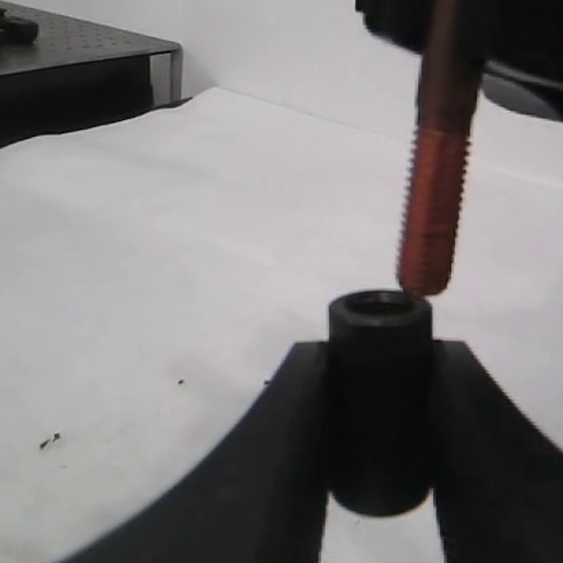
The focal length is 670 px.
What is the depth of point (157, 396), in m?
0.341
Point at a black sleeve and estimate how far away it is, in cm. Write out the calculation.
Position in the image: (380, 401)
Opposite edges: (374, 517), (381, 290)
Span in the image = √((381 - 374)² + (517 - 290)²) = 227 px
Physical span ≈ 3.6 cm
Depth = focal length · physical span / span in the image = 670 · 3.6 / 227 = 10.6 cm
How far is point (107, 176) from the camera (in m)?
0.587
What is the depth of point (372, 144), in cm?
79.1
